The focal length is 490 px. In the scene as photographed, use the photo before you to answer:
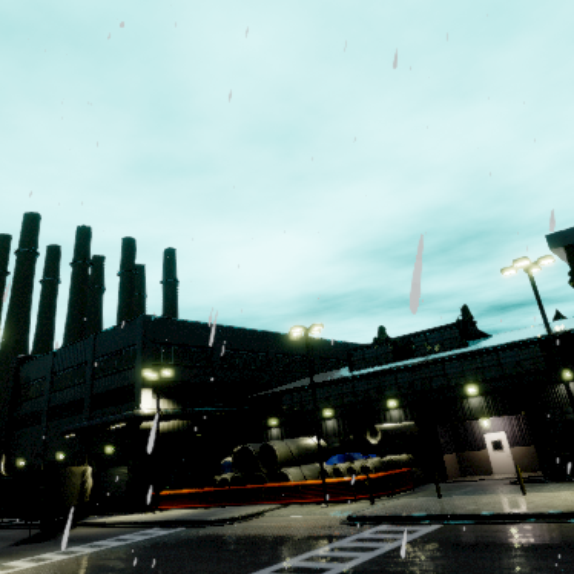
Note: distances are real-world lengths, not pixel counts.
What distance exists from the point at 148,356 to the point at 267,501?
54.9ft

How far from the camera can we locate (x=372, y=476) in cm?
2974

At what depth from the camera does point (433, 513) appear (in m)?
21.3

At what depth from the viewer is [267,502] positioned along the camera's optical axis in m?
33.0

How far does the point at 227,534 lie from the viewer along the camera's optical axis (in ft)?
81.8

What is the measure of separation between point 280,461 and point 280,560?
17659mm

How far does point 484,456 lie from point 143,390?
26413mm

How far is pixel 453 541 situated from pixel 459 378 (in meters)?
19.1

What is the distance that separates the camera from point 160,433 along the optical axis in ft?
142

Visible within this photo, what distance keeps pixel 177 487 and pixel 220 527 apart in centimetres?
1679

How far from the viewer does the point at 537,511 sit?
18.7m

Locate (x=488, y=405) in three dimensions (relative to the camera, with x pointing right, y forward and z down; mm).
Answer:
(13250, 33540, 7531)

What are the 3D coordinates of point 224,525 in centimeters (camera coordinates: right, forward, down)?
(-324, 2832, 1229)

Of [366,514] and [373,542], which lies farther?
[366,514]

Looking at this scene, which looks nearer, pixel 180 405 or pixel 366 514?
pixel 366 514

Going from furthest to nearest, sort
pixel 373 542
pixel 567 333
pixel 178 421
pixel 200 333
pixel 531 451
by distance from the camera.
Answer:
pixel 200 333, pixel 178 421, pixel 531 451, pixel 567 333, pixel 373 542

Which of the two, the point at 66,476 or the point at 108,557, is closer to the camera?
the point at 108,557

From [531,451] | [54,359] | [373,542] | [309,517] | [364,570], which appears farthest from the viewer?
[54,359]

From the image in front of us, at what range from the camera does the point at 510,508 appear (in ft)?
66.4

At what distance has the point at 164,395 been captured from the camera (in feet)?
145

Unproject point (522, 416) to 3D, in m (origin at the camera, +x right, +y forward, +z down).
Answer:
(15.64, 34.00, 8.33)

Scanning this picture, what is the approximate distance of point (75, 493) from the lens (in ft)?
124

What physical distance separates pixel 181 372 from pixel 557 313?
176ft
